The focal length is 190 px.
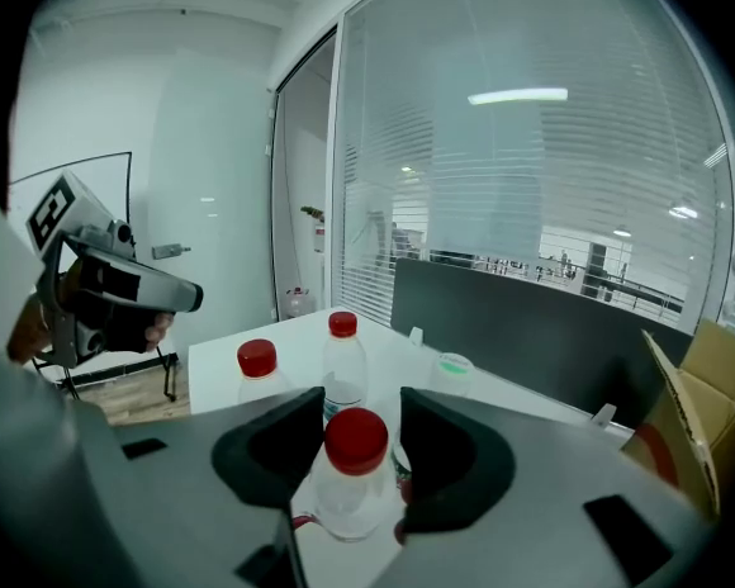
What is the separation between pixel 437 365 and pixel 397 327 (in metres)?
0.481

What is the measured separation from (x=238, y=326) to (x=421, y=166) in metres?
1.626

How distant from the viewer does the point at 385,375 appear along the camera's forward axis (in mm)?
432

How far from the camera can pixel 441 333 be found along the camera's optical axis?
0.510m

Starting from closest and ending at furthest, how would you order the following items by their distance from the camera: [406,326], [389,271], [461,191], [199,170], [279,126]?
[461,191]
[406,326]
[389,271]
[199,170]
[279,126]

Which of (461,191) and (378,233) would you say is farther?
(378,233)

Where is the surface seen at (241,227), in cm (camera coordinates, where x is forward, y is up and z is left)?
(124.0, 50.9, 95.2)

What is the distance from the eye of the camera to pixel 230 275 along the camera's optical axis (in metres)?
1.243

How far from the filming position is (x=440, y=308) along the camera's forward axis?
0.501 meters

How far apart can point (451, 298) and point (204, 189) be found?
62.02 inches

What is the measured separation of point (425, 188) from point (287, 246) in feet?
5.238

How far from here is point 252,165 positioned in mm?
1175

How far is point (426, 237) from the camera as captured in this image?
0.570 m

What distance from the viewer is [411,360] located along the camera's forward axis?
19.36 inches

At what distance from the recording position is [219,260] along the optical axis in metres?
1.157

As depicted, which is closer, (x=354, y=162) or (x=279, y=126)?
(x=354, y=162)

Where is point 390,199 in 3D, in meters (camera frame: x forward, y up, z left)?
(0.624, 0.328, -0.083)

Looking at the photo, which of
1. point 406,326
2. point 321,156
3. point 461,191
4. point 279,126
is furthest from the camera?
point 321,156

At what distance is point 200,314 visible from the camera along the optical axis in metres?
1.098

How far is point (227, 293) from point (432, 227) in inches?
57.31

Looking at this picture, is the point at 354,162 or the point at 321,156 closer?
the point at 354,162

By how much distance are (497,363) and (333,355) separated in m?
0.425

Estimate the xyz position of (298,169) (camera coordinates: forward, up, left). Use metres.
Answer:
(1.685, 1.286, 0.697)
